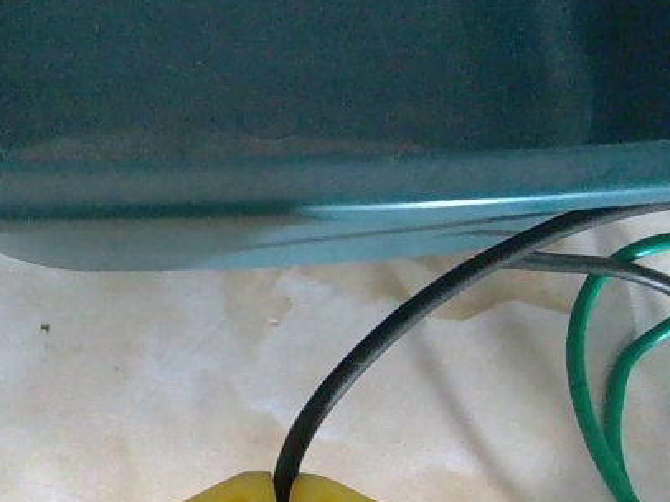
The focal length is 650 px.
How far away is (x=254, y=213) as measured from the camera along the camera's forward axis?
0.061m

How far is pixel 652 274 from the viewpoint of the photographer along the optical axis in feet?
0.436

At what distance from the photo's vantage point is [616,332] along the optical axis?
0.138m

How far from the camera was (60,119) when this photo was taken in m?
0.126

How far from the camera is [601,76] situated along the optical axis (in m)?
0.140

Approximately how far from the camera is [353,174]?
0.206ft

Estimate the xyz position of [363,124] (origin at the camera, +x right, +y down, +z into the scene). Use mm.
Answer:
(6, -26, 137)

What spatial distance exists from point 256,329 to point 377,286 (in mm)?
26

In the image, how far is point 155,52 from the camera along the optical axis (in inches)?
5.25

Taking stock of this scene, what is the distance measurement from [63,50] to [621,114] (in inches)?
4.43

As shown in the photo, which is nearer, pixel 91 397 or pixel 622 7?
pixel 91 397

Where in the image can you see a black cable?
[386,344]

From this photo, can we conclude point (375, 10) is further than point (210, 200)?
Yes

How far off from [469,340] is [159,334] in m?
0.061

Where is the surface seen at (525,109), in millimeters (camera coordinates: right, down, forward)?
(40, -30, 143)

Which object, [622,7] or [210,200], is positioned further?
[622,7]

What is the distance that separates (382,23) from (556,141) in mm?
45

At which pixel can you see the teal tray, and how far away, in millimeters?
(254, 187), 61 millimeters

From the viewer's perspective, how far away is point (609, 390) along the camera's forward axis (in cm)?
13.4
